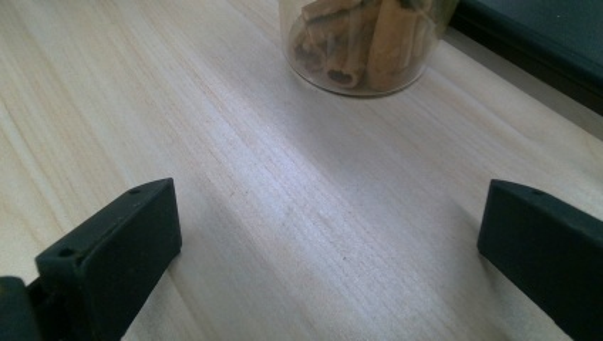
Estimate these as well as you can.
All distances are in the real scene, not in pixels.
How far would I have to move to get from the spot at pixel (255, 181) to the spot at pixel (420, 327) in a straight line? Approx. 0.067 metres
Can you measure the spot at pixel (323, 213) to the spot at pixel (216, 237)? Approx. 0.035 metres
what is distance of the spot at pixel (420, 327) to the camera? Approx. 0.086 metres
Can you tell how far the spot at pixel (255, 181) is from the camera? Approx. 0.107 metres
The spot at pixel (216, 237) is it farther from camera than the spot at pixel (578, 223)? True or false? True
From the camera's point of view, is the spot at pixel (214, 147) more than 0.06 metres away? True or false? True
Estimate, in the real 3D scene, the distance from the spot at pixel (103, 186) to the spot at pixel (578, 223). Approx. 0.131 metres
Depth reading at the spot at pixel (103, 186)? Approx. 0.106 metres
